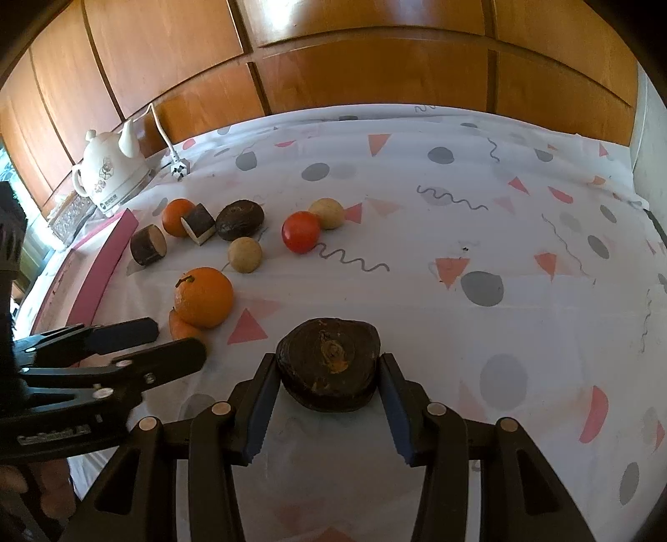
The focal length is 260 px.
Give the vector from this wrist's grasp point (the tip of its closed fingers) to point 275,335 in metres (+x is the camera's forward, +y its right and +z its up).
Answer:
(0.018, -0.032, 0.010)

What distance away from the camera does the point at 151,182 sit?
0.391 m

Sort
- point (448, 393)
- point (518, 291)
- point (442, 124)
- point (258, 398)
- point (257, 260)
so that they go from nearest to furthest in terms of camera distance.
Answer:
point (258, 398) < point (448, 393) < point (518, 291) < point (257, 260) < point (442, 124)

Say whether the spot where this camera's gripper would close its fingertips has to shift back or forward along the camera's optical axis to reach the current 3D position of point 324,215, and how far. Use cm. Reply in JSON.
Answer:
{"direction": "forward", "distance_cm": 5.4}

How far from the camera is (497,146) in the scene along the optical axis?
203 millimetres

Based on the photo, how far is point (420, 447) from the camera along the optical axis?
0.062 metres

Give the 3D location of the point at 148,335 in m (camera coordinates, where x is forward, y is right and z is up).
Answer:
(0.150, -0.130, -0.032)

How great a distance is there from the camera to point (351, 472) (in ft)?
0.310

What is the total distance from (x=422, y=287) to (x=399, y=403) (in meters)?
0.087

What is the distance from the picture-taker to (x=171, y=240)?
0.751ft

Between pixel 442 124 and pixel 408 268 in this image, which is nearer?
pixel 408 268

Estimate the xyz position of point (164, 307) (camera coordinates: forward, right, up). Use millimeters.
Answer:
(174, -130, -13)

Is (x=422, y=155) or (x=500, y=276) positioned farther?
(x=422, y=155)

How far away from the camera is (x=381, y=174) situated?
231 millimetres

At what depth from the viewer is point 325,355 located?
107 millimetres

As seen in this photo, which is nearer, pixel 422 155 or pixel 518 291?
pixel 518 291

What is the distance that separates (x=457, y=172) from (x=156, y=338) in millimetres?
305

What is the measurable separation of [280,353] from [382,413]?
56 mm

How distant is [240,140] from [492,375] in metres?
0.467

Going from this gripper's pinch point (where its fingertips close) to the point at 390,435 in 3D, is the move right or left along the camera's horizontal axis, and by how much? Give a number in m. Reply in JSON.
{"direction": "right", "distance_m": 0.028}

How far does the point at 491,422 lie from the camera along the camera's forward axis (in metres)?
0.094

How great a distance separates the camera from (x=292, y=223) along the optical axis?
17.3 cm

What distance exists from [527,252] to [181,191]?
38.1 cm

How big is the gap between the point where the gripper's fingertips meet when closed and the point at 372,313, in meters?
0.038

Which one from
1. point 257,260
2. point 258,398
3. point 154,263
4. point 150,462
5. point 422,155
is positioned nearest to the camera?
point 150,462

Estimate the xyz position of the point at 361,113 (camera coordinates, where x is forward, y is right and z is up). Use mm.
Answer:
(329, 53, 279)

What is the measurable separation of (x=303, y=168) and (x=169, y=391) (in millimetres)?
249
